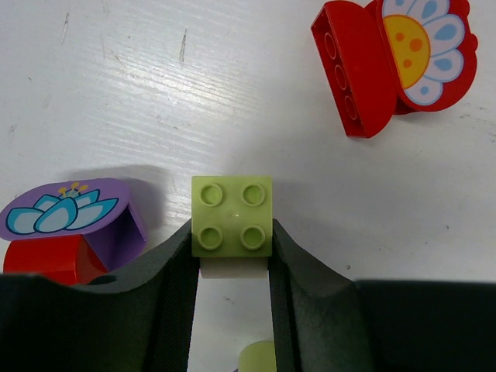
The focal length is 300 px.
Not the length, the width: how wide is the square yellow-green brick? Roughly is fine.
31 mm
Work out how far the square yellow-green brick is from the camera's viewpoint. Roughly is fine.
Roughly 118 mm from the viewpoint.
